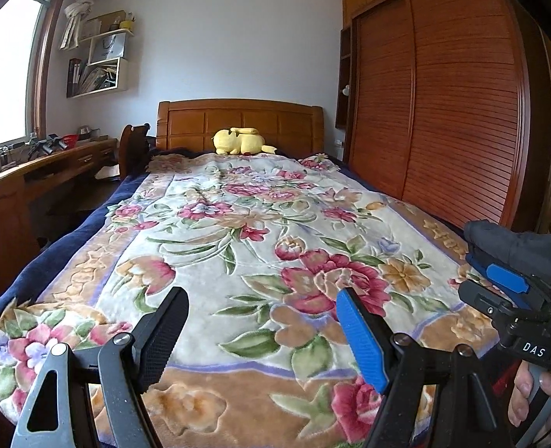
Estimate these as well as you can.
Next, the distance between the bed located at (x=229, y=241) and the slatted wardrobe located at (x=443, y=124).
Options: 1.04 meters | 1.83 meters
1.04 meters

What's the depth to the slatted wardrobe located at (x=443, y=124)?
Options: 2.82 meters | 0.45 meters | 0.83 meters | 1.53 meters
0.83 meters

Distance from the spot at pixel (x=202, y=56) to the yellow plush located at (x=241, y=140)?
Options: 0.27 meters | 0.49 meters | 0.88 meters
0.88 meters

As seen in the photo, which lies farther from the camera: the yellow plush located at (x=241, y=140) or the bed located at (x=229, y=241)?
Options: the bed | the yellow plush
the yellow plush

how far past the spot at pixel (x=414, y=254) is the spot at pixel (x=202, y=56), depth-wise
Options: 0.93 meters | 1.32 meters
0.93 meters

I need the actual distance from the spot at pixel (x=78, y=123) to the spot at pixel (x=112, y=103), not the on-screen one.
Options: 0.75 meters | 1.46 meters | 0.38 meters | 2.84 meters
0.38 meters

